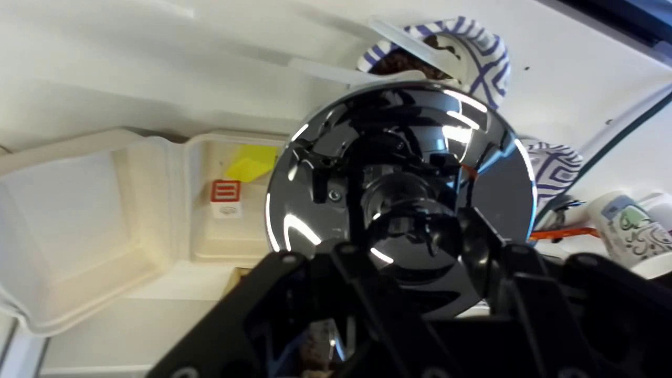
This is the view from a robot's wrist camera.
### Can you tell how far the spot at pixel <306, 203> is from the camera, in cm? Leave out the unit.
18.8

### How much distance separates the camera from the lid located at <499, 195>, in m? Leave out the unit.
0.189

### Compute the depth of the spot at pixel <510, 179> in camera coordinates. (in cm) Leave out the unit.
18.7

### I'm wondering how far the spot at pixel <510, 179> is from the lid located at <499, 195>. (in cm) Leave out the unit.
0.9

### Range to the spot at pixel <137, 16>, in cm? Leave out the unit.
27.6

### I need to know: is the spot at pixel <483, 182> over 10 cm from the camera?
yes

